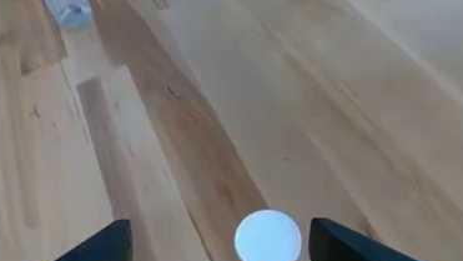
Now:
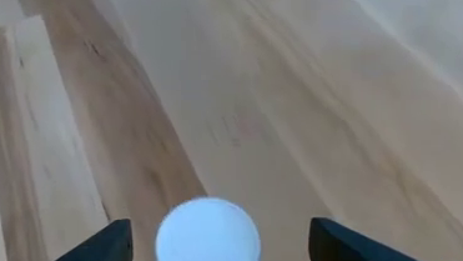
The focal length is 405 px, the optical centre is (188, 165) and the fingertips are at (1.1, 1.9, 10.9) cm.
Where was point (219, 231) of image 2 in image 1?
[275, 232]
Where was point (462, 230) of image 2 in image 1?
out of view
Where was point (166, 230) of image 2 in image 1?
[240, 231]
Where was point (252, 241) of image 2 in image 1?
[297, 238]
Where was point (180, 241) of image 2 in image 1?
[250, 238]
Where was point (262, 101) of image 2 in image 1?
[306, 126]
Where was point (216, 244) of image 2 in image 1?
[274, 240]
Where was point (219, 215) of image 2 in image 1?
[275, 222]
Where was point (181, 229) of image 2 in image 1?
[251, 230]
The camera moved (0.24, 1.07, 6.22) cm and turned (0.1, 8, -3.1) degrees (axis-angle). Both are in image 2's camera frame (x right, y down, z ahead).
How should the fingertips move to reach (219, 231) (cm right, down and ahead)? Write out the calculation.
Match in image 1: (275, 232)
Lens distortion: small
With the camera's turn undone = (275, 232) rotated by (-0.1, -8, 3.1) degrees = (214, 234)
Disparity in x = 214 - 219 = -5 px, too small to triangulate
Depth ≈ 10.1 cm
Right of the camera = (x - centre x) × depth / focal length = (219 - 188) × 10.1 / 405 = 0.8 cm
Down from the camera = (y - centre y) × depth / focal length = (231 - 165) × 10.1 / 405 = 1.6 cm
From the fingertips = (right, down, depth) - fingertips = (0.8, 1.6, 10.1) - (1.1, 1.9, 10.9) = (-0.3, -0.3, -0.8) cm
Is that point where the fingertips would close? yes
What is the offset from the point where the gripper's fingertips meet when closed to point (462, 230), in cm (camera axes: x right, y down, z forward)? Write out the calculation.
Match in image 1: out of view, so can't triangulate
Depth ≈ 15.9 cm
Right of the camera ≈ 10.9 cm
Down from the camera ≈ 2.6 cm
From the fingertips = (right, down, depth) - fingertips = (10.9, 2.6, 15.9) - (1.1, 1.9, 10.9) = (9.8, 0.7, 5.0) cm
Is that point where the fingertips would close? no
